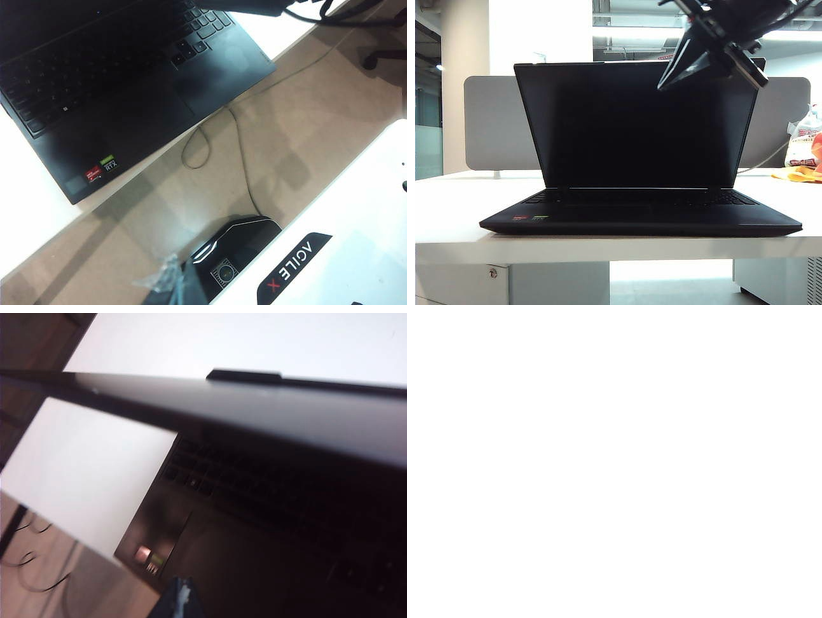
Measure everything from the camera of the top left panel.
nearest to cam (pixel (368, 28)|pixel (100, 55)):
Pixel (100, 55)
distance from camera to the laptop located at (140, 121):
1.3 feet
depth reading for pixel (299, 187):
4.1 feet
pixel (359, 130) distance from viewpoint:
4.6 feet
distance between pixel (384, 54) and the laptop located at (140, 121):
5.0 feet
